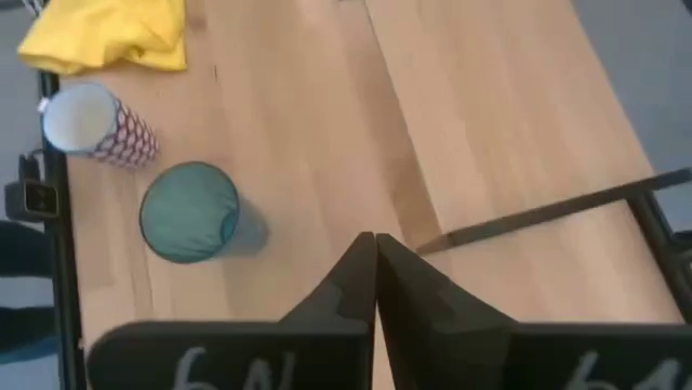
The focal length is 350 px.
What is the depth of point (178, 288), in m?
0.435
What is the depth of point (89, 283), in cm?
44.1
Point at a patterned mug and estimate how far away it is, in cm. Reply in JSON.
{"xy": [96, 122], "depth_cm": 38.5}
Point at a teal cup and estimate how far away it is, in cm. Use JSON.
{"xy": [191, 212], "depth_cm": 30.3}
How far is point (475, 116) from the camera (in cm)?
32.6
